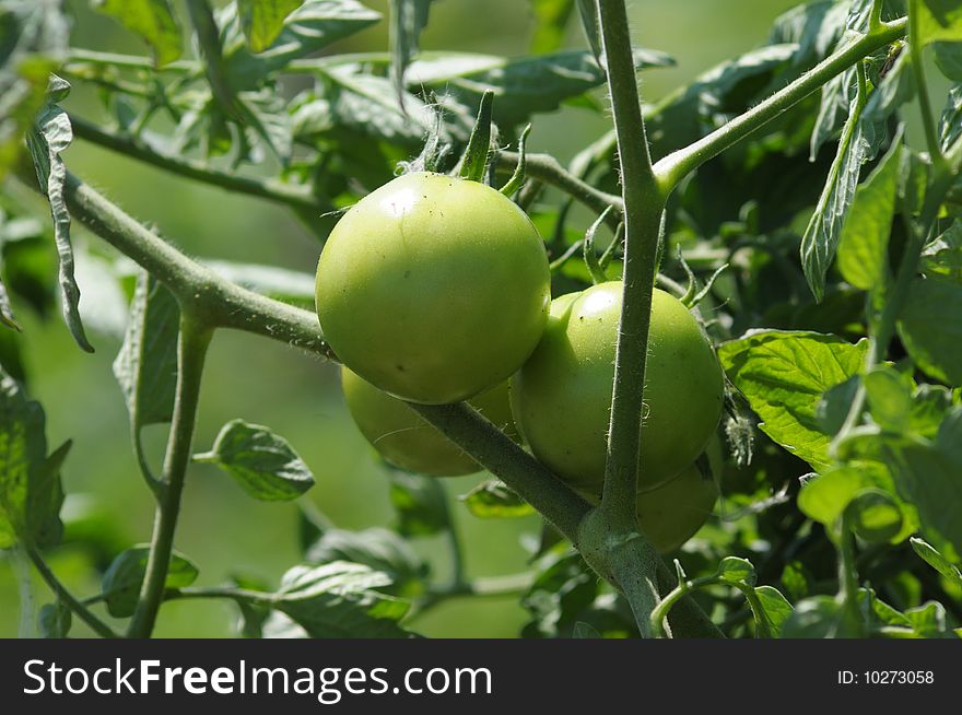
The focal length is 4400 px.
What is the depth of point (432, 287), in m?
1.05
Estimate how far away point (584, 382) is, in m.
1.07
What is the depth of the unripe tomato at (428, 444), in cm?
111.8
